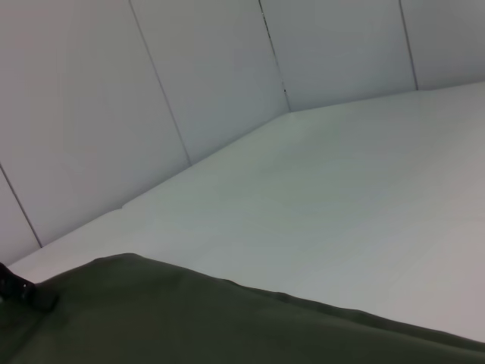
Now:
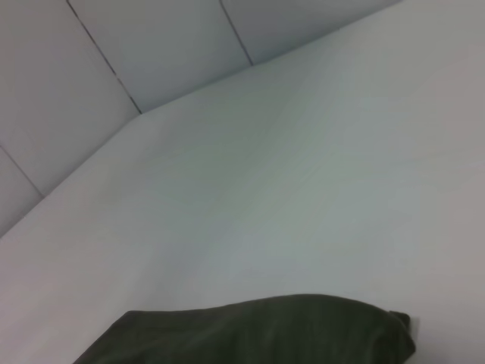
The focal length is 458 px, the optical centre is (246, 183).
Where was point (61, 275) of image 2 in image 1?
[203, 234]
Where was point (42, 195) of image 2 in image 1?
[191, 162]
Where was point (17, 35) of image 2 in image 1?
[209, 17]
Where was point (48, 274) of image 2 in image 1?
[192, 229]
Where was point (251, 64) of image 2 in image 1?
[417, 89]
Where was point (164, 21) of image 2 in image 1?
[341, 30]
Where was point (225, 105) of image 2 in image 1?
[381, 123]
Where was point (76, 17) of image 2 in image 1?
[261, 11]
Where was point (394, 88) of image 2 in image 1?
out of view
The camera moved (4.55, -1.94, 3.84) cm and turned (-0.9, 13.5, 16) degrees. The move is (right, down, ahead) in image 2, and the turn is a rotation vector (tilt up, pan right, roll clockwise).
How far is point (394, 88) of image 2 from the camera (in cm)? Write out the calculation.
Match in image 1: out of view, so can't triangulate
Depth by eye ≈ 56.3 cm
